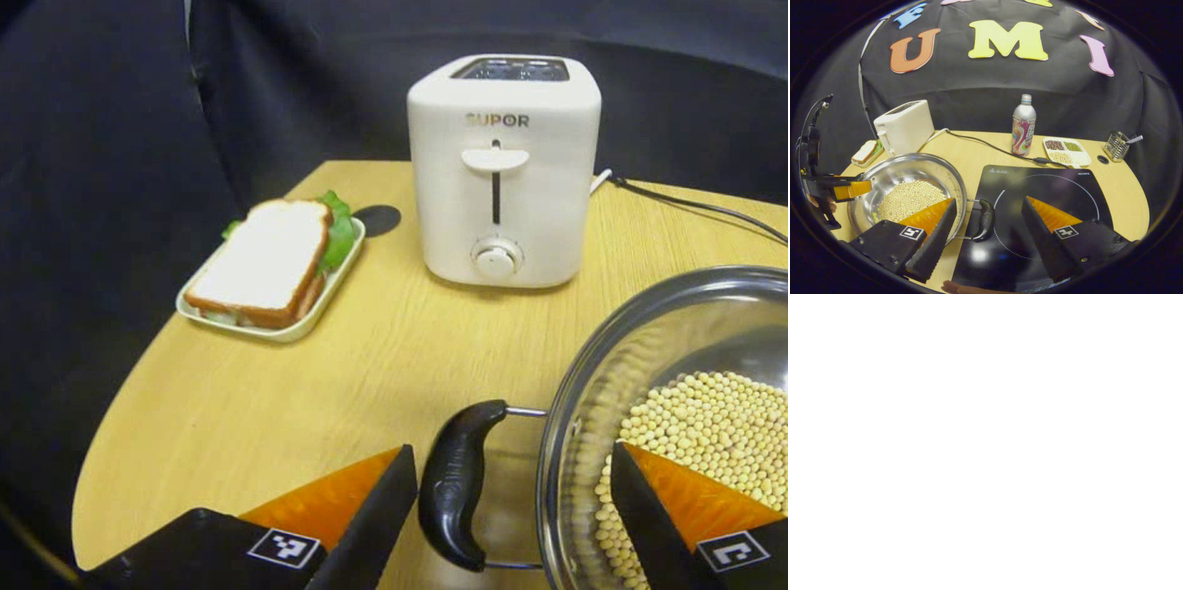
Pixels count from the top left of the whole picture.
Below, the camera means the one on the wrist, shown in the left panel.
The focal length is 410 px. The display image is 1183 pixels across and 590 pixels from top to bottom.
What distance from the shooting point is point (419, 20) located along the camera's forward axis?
0.397 meters

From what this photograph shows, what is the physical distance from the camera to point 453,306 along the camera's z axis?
0.884ft

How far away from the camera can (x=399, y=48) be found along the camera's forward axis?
1.412 ft

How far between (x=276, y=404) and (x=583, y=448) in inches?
6.90

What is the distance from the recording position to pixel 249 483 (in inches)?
7.66

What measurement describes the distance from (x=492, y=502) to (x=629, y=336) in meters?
0.112

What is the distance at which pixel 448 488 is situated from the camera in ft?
0.365

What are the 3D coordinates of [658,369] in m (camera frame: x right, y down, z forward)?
(0.131, 0.045, 0.168)

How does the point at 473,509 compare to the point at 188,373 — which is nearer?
the point at 473,509

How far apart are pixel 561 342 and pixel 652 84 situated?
419 mm

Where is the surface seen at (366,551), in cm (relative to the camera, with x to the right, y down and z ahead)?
(-1.5, 7.9, 9.0)

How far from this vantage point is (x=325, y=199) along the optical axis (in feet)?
1.094

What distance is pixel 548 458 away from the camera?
0.112 meters

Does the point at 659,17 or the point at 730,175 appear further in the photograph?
the point at 730,175

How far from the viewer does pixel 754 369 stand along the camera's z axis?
15.6 centimetres

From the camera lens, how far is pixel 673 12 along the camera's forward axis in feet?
0.908

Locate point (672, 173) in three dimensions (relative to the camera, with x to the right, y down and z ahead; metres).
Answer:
(0.374, -0.200, 0.431)

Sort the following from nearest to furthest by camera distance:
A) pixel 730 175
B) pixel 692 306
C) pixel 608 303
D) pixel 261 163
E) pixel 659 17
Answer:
pixel 692 306 → pixel 608 303 → pixel 659 17 → pixel 730 175 → pixel 261 163

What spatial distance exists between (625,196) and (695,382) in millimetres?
262

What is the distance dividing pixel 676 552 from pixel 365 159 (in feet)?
1.924

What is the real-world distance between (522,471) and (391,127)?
50.1cm

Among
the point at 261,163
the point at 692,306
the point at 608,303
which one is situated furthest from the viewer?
the point at 261,163

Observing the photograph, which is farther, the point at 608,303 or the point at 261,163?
the point at 261,163
